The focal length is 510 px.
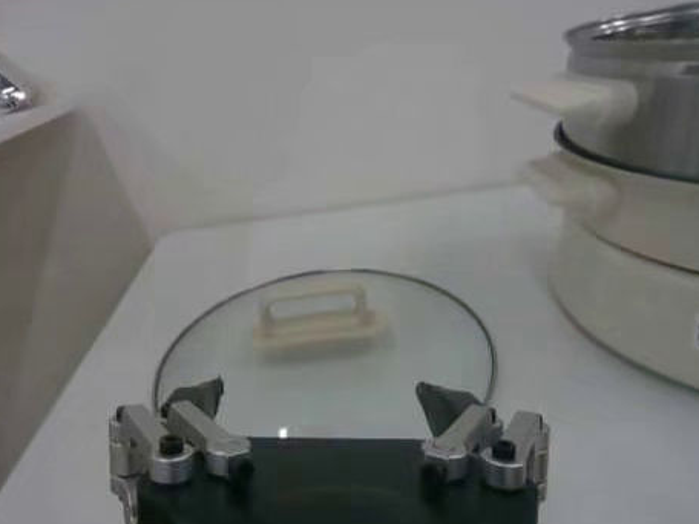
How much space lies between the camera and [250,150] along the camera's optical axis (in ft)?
2.23

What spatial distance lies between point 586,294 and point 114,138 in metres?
0.60

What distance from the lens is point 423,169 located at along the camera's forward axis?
702mm

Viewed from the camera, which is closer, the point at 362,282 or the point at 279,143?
the point at 362,282

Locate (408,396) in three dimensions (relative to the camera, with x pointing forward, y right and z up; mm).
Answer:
(385, 44, -101)

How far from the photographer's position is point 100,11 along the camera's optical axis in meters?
0.59

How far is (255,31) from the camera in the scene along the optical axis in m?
0.62

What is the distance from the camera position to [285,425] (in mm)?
373

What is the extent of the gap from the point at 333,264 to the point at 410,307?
12.4 centimetres

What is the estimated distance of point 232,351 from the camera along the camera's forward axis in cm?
45.1

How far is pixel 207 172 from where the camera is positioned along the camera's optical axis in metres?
0.69

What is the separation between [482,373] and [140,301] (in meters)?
0.37

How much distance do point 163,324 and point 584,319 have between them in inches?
15.29

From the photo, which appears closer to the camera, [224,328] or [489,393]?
[489,393]

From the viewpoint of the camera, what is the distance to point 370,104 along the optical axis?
26.06 inches

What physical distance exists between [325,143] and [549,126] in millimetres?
294

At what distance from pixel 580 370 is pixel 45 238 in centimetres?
71.9

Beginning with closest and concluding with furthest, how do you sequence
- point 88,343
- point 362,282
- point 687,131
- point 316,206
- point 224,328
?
point 687,131, point 224,328, point 362,282, point 316,206, point 88,343

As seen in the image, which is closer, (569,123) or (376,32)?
(569,123)

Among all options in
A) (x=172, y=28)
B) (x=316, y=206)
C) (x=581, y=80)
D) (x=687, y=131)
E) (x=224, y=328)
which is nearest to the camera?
(x=687, y=131)

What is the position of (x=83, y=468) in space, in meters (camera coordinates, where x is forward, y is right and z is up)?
(0.354, -0.197, -0.153)

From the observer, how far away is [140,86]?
2.083 ft

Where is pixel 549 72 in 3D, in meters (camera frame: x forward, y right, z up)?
(0.657, 0.250, 0.237)
